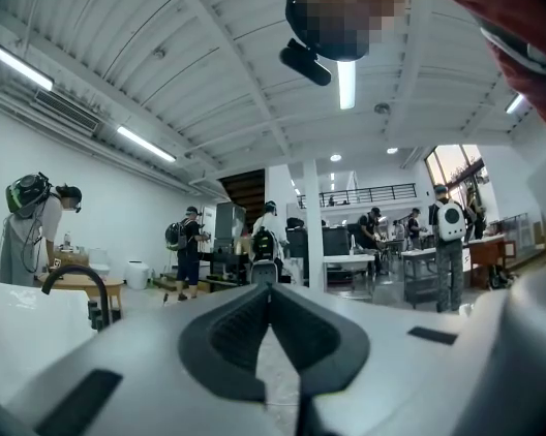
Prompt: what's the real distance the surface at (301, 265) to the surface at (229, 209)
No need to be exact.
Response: I get 2.0 meters.

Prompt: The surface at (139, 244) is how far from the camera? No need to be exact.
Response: Estimated at 2.9 meters.

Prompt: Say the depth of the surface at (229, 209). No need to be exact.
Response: That's 3.4 meters.

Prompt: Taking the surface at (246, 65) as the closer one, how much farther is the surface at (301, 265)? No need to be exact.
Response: My estimate is 1.0 meters.

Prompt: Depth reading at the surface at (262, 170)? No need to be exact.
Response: Roughly 3.5 meters.

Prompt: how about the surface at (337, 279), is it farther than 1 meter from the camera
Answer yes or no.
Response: Yes.

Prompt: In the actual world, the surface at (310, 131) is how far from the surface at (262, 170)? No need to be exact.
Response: I'd say 1.5 meters.

